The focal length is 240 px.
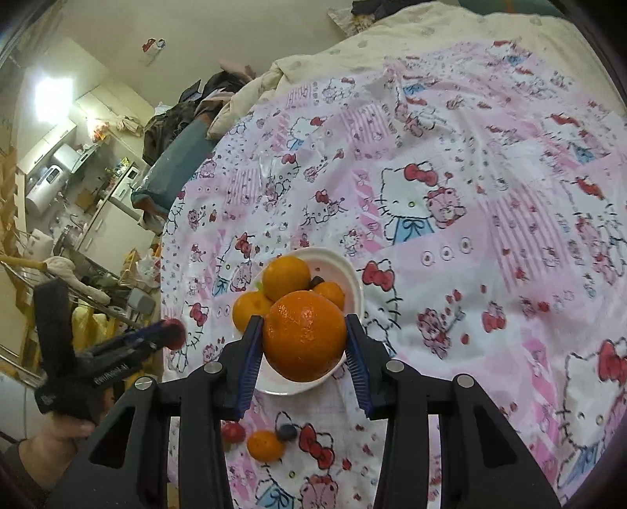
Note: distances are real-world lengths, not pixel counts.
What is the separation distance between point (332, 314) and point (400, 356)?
152mm

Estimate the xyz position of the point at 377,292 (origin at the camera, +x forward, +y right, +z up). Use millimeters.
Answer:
(254, 80, -35)

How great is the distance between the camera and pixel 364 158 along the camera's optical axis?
1.241 ft

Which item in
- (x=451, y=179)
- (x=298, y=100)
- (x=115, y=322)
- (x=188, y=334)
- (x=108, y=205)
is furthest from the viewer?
(x=108, y=205)

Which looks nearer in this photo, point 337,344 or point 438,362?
point 337,344

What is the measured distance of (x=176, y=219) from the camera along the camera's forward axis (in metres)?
0.534

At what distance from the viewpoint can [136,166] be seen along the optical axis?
89.40 inches

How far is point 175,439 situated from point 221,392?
26.0cm

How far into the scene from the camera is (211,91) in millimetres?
969

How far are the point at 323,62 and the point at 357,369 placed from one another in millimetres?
906

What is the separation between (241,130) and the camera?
62.9 cm

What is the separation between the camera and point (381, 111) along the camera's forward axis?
38.3 centimetres

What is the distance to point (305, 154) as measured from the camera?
1.494 feet

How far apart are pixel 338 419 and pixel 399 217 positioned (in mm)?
245

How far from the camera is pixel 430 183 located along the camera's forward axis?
10.78 inches

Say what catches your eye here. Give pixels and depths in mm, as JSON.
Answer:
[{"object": "blueberry", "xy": [287, 432], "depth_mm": 222}, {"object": "plate", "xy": [345, 270], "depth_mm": 288}]

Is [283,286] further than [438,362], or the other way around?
[283,286]

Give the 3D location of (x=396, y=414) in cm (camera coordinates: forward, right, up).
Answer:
(5.3, 2.5, -4.2)
